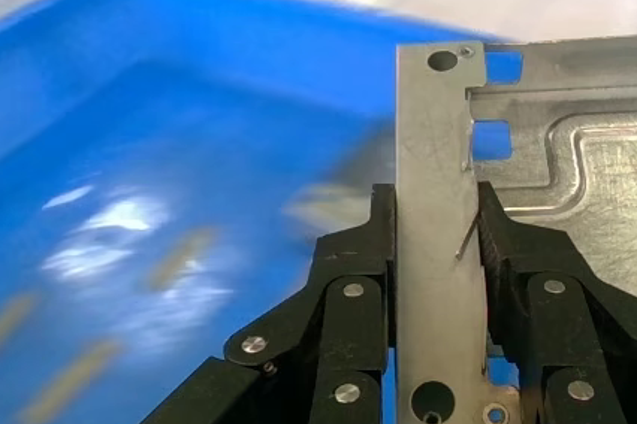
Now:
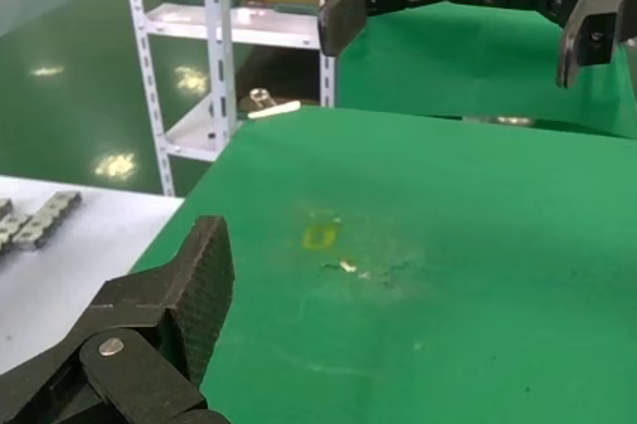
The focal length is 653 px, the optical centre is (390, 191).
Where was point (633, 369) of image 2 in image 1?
out of view
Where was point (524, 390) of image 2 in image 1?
out of view
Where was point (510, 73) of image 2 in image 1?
out of view
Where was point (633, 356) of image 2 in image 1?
out of view
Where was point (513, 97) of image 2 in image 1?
out of view
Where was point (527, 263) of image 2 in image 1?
out of view
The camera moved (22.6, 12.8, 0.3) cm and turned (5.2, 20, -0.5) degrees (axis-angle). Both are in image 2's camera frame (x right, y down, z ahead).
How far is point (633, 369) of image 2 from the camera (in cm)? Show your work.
Match in image 1: out of view, so can't triangulate
Depth by eye: about 53.0 cm
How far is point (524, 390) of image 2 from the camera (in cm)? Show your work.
Match in image 1: out of view, so can't triangulate
Depth by eye: about 50.6 cm
